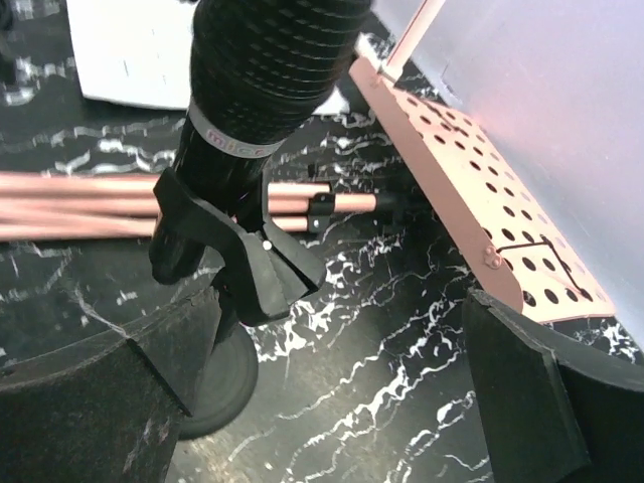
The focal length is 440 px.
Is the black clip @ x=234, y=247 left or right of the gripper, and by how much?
About 4.2 centimeters to the left, I think.
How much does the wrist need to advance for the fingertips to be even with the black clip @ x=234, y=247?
3.2 centimeters in the pointing direction.
